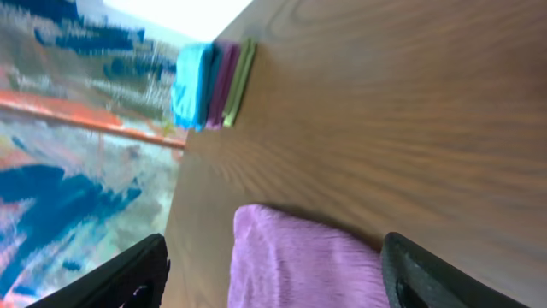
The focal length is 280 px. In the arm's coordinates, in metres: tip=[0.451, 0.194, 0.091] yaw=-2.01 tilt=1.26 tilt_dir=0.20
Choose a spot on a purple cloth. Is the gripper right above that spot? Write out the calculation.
Purple cloth: at (231, 47)
Where the gripper would land: (447, 264)
Gap right in the picture ≈ -0.249 m
Gap up in the picture ≈ 0.348 m
Picture right, in the arm's axes = (cos(yaw), sin(yaw)) = (cos(-2.01), sin(-2.01)) = (-0.425, -0.905)
Picture up, in the arm's axes = (-sin(yaw), cos(yaw)) = (0.905, -0.425)
Move = gap right × picture right + gap up × picture up = -0.249 × (-0.425, -0.905) + 0.348 × (0.905, -0.425) = (0.421, 0.077) m
Target = tip + move = (0.451, 0.194) + (0.421, 0.077) = (0.872, 0.271) m
Distance to move = √(0.421² + 0.077²) = 0.428 m
Lined up (within 0.02 m)? 0.428 ≥ 0.02, so no
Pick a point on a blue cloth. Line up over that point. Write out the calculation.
Blue cloth: at (200, 56)
Where the gripper would land: (447, 264)
Gap right in the picture ≈ -0.268 m
Gap up in the picture ≈ 0.324 m
Picture right, in the arm's axes = (cos(yaw), sin(yaw)) = (cos(-2.01), sin(-2.01)) = (-0.425, -0.905)
Picture up, in the arm's axes = (-sin(yaw), cos(yaw)) = (0.905, -0.425)
Move = gap right × picture right + gap up × picture up = -0.268 × (-0.425, -0.905) + 0.324 × (0.905, -0.425) = (0.407, 0.105) m
Target = tip + move = (0.451, 0.194) + (0.407, 0.105) = (0.858, 0.299) m
Distance to move = √(0.407² + 0.105²) = 0.420 m
Lined up already (within 0.02 m)? 0.420 ≥ 0.02, so no
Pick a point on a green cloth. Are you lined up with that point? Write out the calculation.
Green cloth: at (231, 110)
Where the gripper would land: (447, 264)
Gap right in the picture ≈ -0.296 m
Gap up in the picture ≈ 0.258 m
Picture right, in the arm's axes = (cos(yaw), sin(yaw)) = (cos(-2.01), sin(-2.01)) = (-0.425, -0.905)
Picture up, in the arm's axes = (-sin(yaw), cos(yaw)) = (0.905, -0.425)
Move = gap right × picture right + gap up × picture up = -0.296 × (-0.425, -0.905) + 0.258 × (0.905, -0.425) = (0.359, 0.158) m
Target = tip + move = (0.451, 0.194) + (0.359, 0.158) = (0.810, 0.352) m
Distance to move = √(0.359² + 0.158²) = 0.392 m
Lined up (within 0.02 m)? 0.392 ≥ 0.02, so no
